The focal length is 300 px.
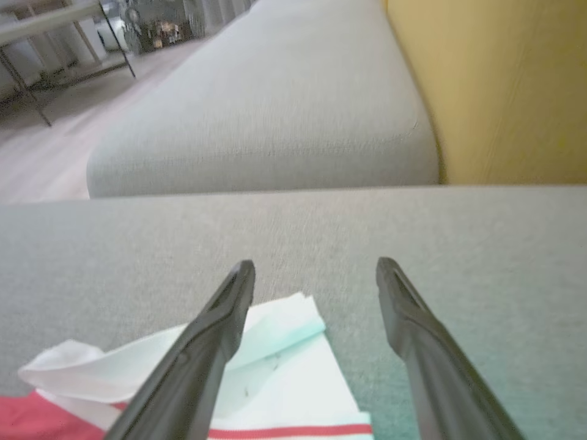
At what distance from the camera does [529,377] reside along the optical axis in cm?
12.1

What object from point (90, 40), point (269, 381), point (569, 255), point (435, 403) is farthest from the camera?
point (90, 40)

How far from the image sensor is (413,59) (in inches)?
24.27

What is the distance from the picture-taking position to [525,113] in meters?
0.298

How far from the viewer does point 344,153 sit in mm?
408

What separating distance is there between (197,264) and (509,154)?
0.349 m

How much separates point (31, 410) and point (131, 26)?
11.015ft

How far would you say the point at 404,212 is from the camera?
22.6 cm

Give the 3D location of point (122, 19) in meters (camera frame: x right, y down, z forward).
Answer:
(-1.459, -1.716, 2.727)

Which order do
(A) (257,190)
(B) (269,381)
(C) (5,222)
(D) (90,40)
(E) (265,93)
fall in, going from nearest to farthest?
(B) (269,381), (C) (5,222), (A) (257,190), (E) (265,93), (D) (90,40)

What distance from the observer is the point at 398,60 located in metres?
0.588

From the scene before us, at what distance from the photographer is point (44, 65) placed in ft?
8.185

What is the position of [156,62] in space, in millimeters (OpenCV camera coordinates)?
(-1064, -1230, 2485)

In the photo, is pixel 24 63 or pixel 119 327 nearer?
pixel 119 327

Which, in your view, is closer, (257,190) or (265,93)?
(257,190)

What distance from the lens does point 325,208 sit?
0.245 metres

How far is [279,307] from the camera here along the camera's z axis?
0.156m

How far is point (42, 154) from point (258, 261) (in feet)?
5.729

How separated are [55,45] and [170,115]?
3.199 meters

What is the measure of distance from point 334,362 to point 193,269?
4.63 inches

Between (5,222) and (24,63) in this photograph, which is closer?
(5,222)

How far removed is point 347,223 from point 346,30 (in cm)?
68.7

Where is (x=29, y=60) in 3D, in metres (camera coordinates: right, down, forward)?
(-1.928, -1.163, 2.300)
